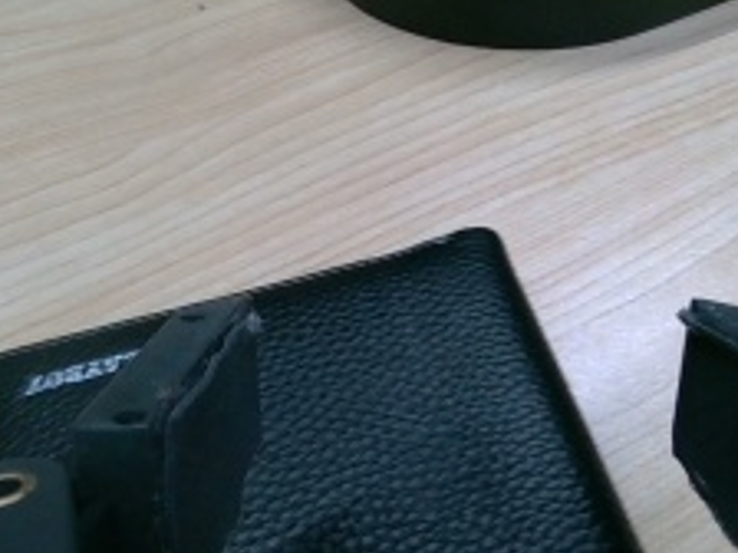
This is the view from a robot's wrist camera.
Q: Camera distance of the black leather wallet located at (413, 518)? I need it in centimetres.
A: 11.8 centimetres.
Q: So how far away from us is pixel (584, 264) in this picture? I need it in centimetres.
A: 17.3 centimetres.
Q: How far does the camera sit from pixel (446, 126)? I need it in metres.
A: 0.213 metres.
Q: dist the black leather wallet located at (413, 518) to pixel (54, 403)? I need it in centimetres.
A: 7.3 centimetres.
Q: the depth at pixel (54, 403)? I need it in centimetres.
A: 13.9 centimetres.
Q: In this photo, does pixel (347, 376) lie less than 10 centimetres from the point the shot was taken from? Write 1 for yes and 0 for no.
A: 0
